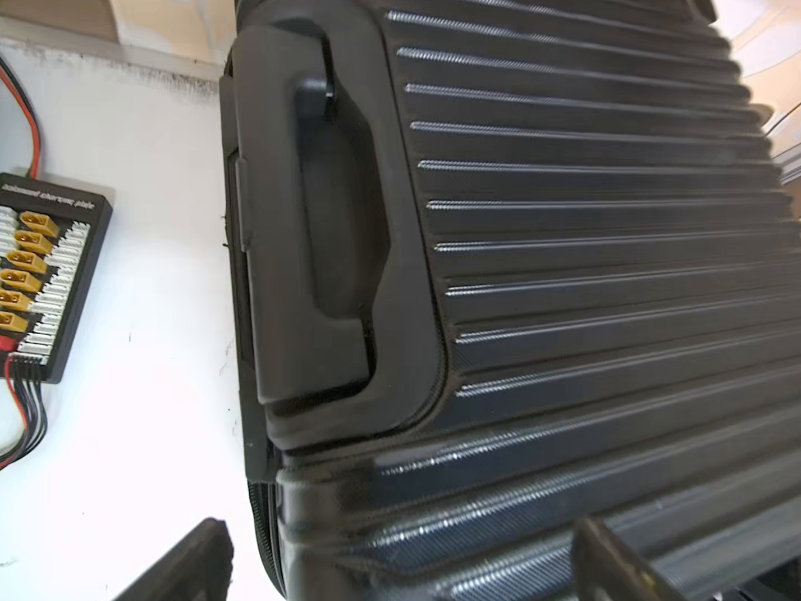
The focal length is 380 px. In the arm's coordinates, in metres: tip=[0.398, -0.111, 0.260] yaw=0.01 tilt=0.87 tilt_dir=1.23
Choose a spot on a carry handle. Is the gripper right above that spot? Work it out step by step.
Carry handle: pixel (308, 345)
Where the gripper would land: (363, 517)
Gap right in the image ≈ -0.021 m
Gap up in the image ≈ 0.055 m
Image right, in the arm's axes = (cos(yaw), sin(yaw)) = (cos(0.01), sin(0.01)) = (1.000, 0.010)
Image up, in the arm's axes = (-sin(yaw), cos(yaw)) = (-0.010, 1.000)
Move = gap right * image right + gap up * image up = -0.021 * (1.000, 0.010) + 0.055 * (-0.010, 1.000) = (-0.022, 0.055) m
Target = tip + move = (0.398, -0.111) + (-0.022, 0.055) = (0.376, -0.056) m
Length of the move = sqrt((-0.022)^2 + 0.055^2) = 0.059 m
Lined up (within 0.02 m)? 0.059 >= 0.02, so no
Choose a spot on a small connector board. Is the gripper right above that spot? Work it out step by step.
Small connector board: pixel (19, 288)
Where the gripper would land: (363, 517)
Gap right in the image ≈ -0.200 m
Gap up in the image ≈ 0.125 m
Image right, in the arm's axes = (cos(yaw), sin(yaw)) = (cos(0.01), sin(0.01)) = (1.000, 0.010)
Image up, in the arm's axes = (-sin(yaw), cos(yaw)) = (-0.010, 1.000)
Move = gap right * image right + gap up * image up = -0.200 * (1.000, 0.010) + 0.125 * (-0.010, 1.000) = (-0.201, 0.123) m
Target = tip + move = (0.398, -0.111) + (-0.201, 0.123) = (0.197, 0.012) m
Length of the move = sqrt((-0.201)^2 + 0.123^2) = 0.236 m
Lined up (within 0.02 m)? 0.236 >= 0.02, so no
